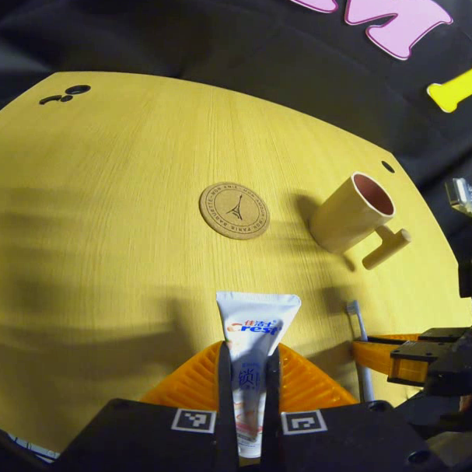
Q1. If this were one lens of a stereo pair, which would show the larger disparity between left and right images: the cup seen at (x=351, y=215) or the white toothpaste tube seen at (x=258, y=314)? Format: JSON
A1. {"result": "the white toothpaste tube"}

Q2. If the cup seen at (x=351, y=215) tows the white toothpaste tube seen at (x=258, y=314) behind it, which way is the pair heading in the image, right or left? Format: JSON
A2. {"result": "right"}

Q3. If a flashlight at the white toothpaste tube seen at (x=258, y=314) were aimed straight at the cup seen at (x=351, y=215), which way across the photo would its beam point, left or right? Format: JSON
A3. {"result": "right"}

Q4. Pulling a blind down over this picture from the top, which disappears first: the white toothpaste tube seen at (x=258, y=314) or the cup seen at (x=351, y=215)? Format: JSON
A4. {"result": "the cup"}

